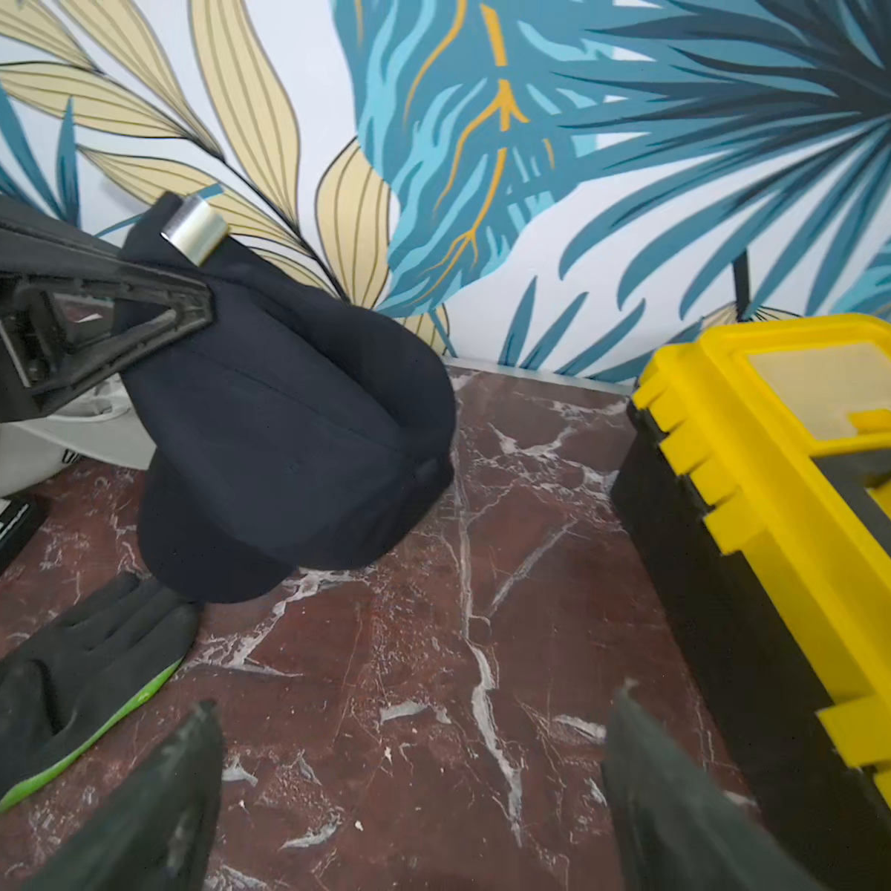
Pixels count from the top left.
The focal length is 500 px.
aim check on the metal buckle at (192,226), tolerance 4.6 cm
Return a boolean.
False
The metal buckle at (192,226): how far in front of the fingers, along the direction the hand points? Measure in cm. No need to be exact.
The metal buckle at (192,226) is 14 cm ahead.
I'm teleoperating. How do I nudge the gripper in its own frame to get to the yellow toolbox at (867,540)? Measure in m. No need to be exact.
Shift 0.21 m right, 0.06 m down and 0.13 m forward.
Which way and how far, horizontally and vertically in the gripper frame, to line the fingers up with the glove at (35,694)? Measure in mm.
To line the gripper up with the glove at (35,694) in its own frame, it should move 255 mm left and 205 mm down.
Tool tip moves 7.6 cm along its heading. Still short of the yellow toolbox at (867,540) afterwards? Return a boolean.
True
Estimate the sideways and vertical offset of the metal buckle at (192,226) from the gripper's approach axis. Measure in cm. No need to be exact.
In gripper coordinates, pointing the fingers straight at the metal buckle at (192,226) calls for a shift of 9 cm left and 7 cm up.
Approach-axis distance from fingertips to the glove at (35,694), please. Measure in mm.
The glove at (35,694) is 164 mm ahead.
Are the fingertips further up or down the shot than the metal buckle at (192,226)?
In the shot, the fingertips appear further down.
